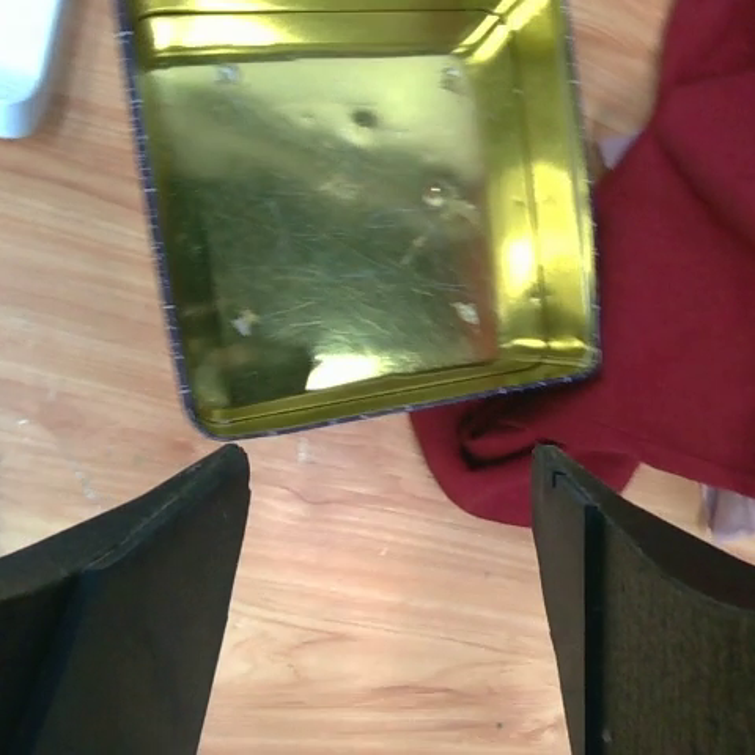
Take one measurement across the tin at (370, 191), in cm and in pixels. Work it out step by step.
Actual size ≈ 17.9 cm
Endpoints: (153, 224), (587, 159)
Size in pixels = √((587 − 153)² + (224 − 159)²) = 439 px
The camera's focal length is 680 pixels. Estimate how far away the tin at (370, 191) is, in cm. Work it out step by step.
Distance from the camera = focal length × actual size / size in pixels = 680 × 17.9 / 439 = 27.7 cm
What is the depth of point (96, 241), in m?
0.27
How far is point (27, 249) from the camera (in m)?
0.27
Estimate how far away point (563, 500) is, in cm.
11.8
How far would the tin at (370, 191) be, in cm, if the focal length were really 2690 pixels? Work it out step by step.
Distance from the camera = focal length × actual size / size in pixels = 2690 × 17.9 / 439 = 109.7 cm
